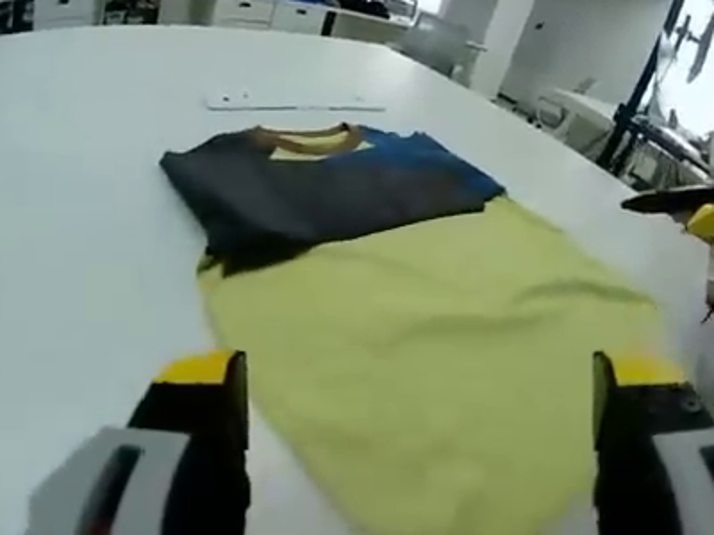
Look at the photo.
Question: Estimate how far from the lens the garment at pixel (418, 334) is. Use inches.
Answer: about 9.2 inches

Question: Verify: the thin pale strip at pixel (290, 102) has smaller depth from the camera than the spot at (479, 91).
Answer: yes

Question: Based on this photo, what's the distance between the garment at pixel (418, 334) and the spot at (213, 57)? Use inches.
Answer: about 24.9 inches

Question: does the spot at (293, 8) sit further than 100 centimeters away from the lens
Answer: yes

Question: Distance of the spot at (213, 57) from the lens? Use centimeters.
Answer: about 58.7 centimeters

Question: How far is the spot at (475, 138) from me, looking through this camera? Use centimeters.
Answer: about 57.5 centimeters

